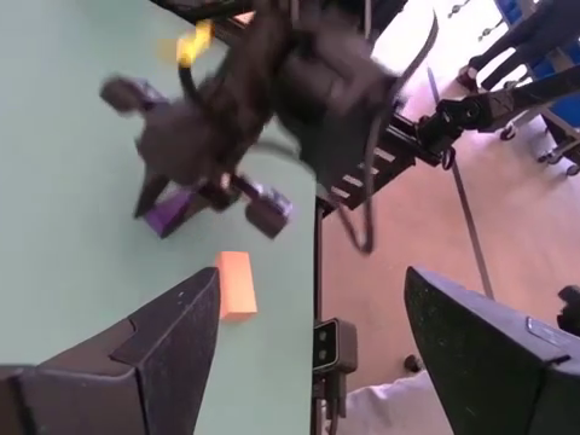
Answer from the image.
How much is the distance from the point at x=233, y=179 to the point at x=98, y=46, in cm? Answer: Roughly 29.6 centimetres
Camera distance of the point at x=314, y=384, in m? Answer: Roughly 0.385 metres
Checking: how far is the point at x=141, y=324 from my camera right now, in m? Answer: Roughly 0.070 metres
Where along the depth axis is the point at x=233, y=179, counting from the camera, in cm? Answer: Roughly 30.3 centimetres
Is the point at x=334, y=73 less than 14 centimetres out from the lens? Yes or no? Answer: No
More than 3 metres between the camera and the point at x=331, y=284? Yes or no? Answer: No
